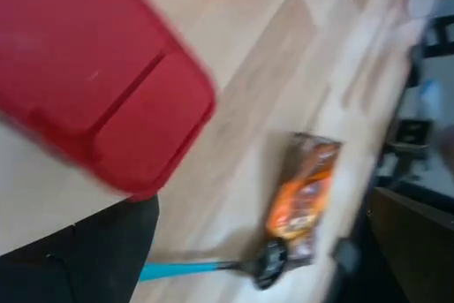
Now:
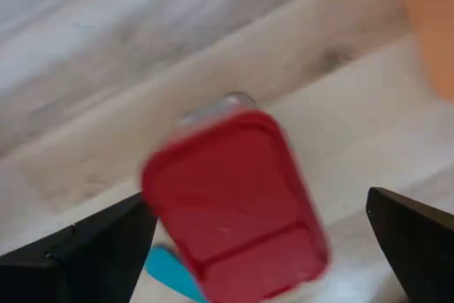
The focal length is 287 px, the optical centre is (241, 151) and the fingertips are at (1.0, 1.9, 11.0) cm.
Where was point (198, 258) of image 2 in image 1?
[81, 129]
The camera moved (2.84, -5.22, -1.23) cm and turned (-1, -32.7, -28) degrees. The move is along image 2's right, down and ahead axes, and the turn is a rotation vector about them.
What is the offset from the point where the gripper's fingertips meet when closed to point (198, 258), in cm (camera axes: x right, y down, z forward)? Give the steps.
Same point in image 1: (81, 129)
Lens distortion: small
Corrected for the turn = (81, 129) rotated by (1, 32.7, 28) degrees = (279, 100)
Parallax in y = 100 − 258 = -158 px
Pixels from centre = 100 − 151 = -51 px
Depth = (focal length × move down − pixels from centre × move ahead) / parallax = (287 × (-5.22) − (-51) × (-1.23)) / (-158) = (-1498.14 − 62.73) / (-158) = -1560.87 / (-158) = 9.9 cm
Right of the camera = (x − centre x) × depth / focal length = (198 − 241) × 9.9 / 287 = -1.5 cm
Down from the camera = (y − centre y) × depth / focal length = (258 − 151) × 9.9 / 287 = 3.7 cm
Offset = (right, down, depth) − fingertips = (-1.5, 3.7, 9.9) − (1.0, 1.9, 11.0) = (-2.5, 1.8, -1.1) cm
Is that point where the fingertips would close? maybe
